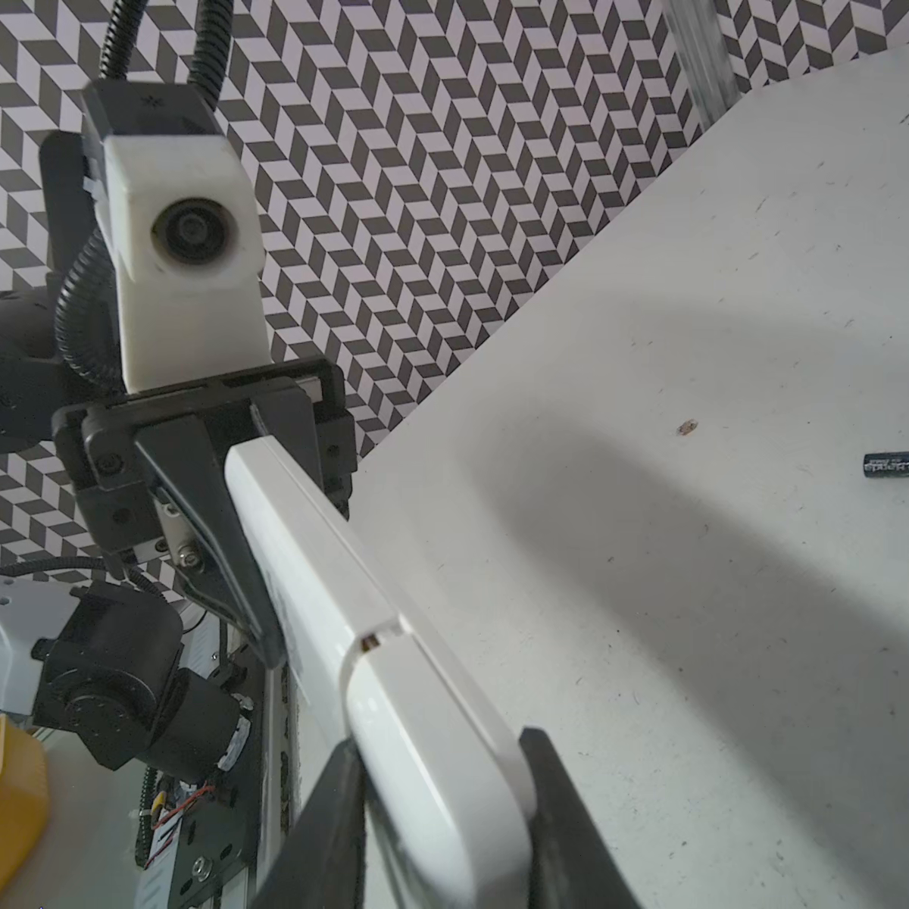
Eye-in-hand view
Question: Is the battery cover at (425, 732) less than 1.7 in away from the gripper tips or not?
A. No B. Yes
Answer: B. Yes

